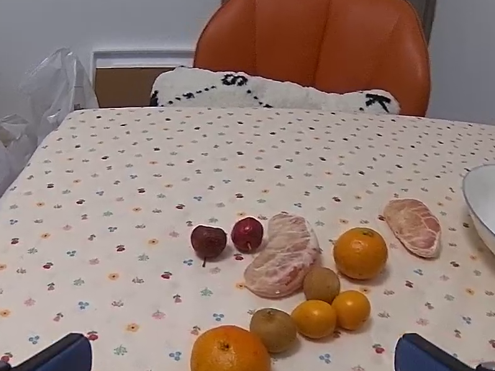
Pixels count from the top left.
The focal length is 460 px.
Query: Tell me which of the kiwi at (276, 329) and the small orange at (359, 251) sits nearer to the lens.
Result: the kiwi
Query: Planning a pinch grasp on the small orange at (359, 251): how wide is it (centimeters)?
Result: about 3.9 centimetres
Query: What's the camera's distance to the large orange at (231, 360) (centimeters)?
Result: about 22.4 centimetres
